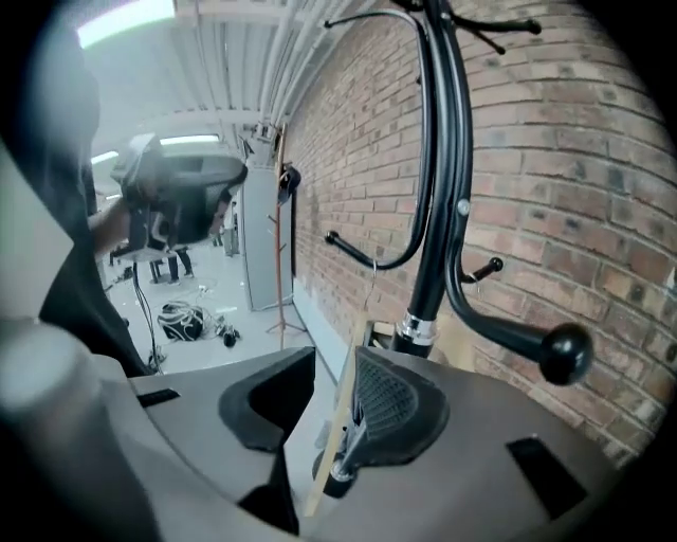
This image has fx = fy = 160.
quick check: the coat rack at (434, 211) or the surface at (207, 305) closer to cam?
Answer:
coat rack at (434, 211)
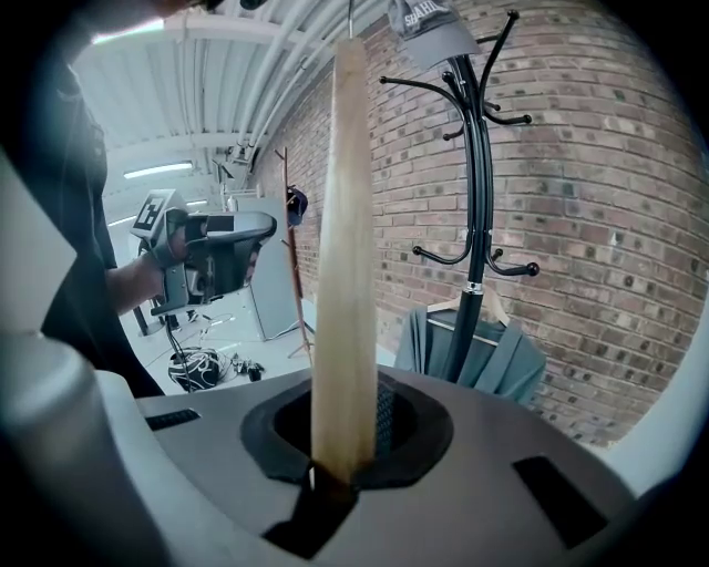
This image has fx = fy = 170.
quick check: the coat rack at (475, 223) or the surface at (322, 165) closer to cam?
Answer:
coat rack at (475, 223)
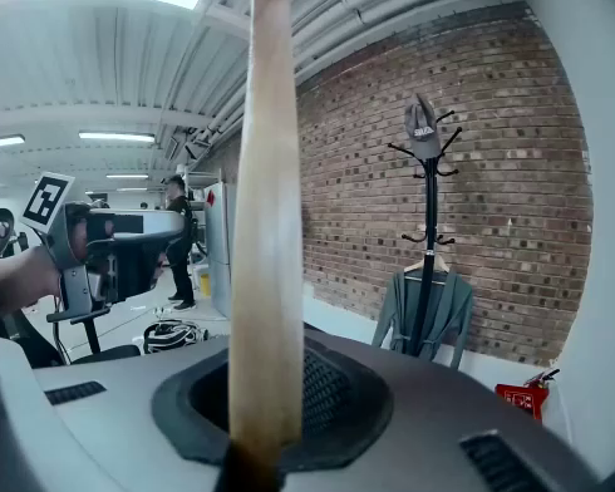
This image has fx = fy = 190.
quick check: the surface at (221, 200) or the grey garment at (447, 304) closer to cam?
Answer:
grey garment at (447, 304)
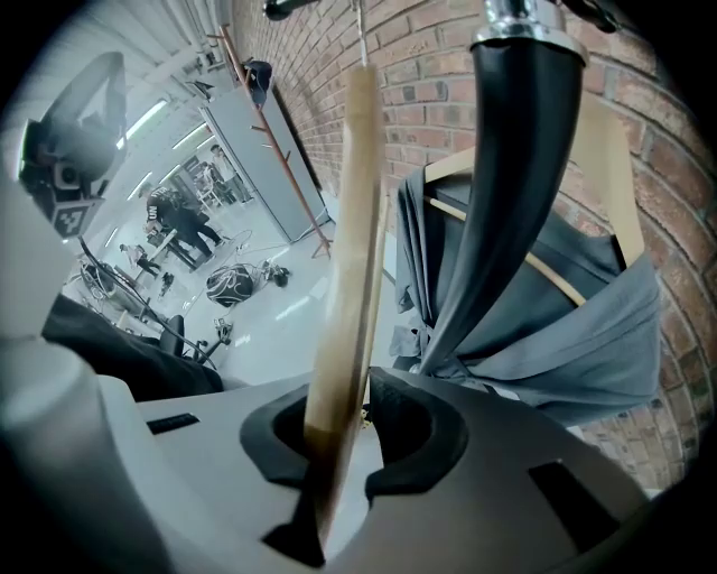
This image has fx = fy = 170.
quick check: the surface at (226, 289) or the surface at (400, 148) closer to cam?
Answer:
surface at (400, 148)
